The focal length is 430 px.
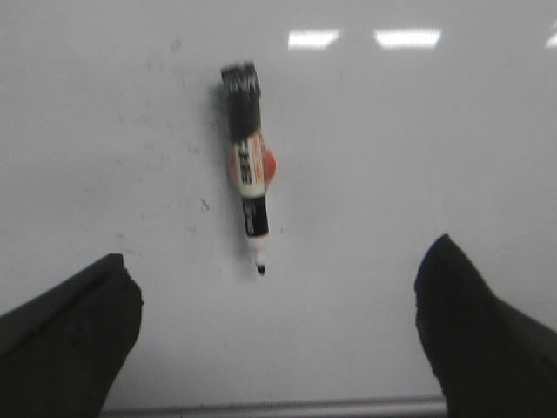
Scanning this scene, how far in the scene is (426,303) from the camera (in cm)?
10.9

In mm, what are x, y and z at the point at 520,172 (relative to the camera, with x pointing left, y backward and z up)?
(-163, -291, 11)

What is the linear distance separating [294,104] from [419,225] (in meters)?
0.12

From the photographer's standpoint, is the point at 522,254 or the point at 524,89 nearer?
the point at 524,89

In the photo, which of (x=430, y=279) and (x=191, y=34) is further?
(x=191, y=34)

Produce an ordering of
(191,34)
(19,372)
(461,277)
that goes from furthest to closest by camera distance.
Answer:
1. (191,34)
2. (461,277)
3. (19,372)

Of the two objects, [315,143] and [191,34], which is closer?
[191,34]

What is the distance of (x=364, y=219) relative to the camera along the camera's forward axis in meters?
0.30

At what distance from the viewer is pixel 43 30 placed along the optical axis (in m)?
0.26

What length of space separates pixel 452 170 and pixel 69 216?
0.871 feet

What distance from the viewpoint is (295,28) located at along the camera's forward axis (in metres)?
0.26

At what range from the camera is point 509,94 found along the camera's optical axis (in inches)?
10.85

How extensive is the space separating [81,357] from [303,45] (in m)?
0.22

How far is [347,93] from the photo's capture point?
275 mm

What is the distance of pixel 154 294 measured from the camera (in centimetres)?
32.0

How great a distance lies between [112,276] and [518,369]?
0.08 m

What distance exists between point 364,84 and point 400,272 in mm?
138

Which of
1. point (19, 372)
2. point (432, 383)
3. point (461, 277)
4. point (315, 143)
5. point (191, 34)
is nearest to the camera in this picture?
point (19, 372)

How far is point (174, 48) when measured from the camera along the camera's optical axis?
10.38 inches

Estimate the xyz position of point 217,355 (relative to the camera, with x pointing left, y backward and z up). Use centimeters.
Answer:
(4.9, -33.8, -13.1)

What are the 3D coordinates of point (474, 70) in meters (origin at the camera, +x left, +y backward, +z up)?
(-0.123, -0.271, 0.075)

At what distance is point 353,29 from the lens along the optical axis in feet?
0.86

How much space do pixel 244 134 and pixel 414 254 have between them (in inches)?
6.07
